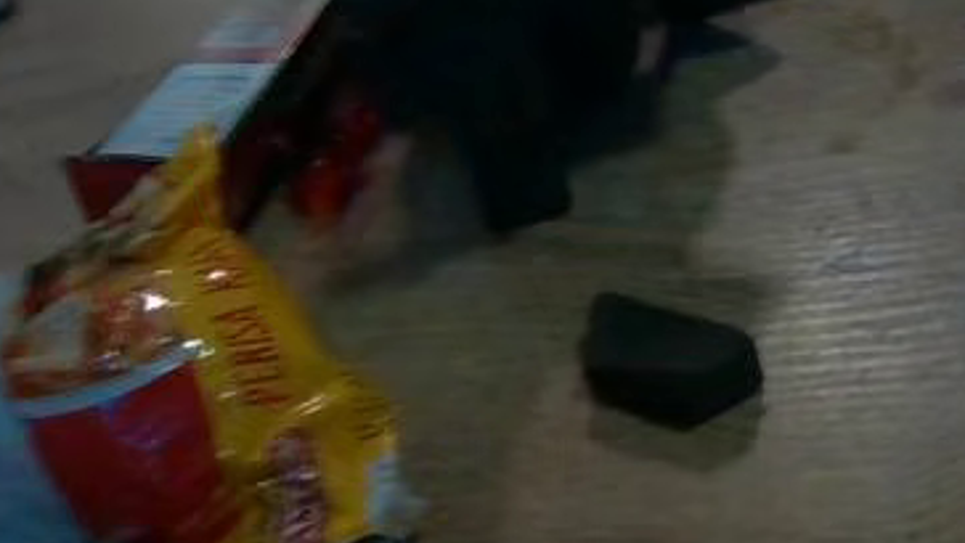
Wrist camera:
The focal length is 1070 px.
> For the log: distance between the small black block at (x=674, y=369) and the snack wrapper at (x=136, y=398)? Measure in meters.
0.084 meters
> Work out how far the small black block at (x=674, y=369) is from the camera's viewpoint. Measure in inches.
7.1 inches
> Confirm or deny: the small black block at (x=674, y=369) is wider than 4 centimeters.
No
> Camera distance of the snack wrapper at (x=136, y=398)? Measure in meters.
0.159 meters
